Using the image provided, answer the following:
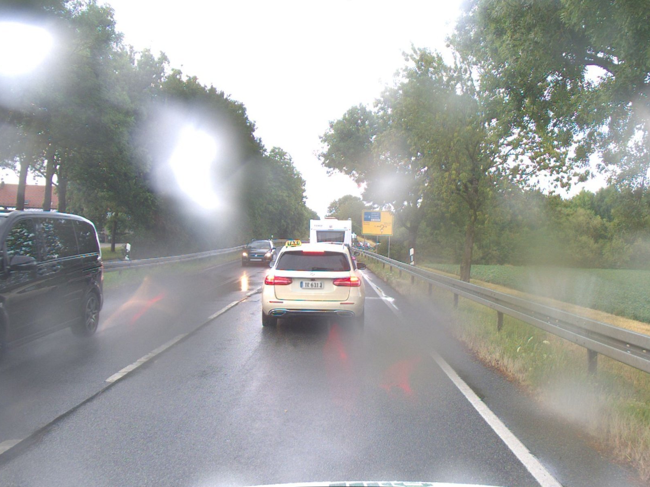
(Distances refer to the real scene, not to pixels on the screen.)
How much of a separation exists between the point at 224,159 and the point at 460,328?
31.2 meters

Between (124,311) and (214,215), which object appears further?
(214,215)

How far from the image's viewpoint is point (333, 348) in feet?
34.9

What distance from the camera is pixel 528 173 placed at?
102 feet

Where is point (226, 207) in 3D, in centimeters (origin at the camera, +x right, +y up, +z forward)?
(-853, 294, 5705)

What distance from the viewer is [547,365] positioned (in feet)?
23.9

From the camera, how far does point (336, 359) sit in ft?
28.9

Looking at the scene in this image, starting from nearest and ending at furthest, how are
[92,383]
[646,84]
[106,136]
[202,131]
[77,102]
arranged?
[92,383] < [646,84] < [77,102] < [106,136] < [202,131]

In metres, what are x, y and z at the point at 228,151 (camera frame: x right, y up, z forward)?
(-6.00, 5.47, 40.94)

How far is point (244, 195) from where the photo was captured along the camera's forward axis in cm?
5892

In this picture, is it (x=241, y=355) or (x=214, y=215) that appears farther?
(x=214, y=215)

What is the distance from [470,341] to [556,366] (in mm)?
2643

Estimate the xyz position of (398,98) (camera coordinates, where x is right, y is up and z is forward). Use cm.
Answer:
(289, 542, 2567)

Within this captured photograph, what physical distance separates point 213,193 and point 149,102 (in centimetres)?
1235

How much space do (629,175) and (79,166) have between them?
27.3 meters

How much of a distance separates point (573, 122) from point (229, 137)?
1014 inches

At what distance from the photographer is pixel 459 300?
672 inches

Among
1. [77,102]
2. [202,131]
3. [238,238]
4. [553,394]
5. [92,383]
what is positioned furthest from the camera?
[238,238]

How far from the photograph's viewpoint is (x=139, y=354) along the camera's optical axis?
9077 mm

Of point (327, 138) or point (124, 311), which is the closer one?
point (124, 311)

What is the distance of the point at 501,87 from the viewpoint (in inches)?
563

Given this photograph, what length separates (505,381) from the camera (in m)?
7.40

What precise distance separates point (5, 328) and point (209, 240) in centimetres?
4452
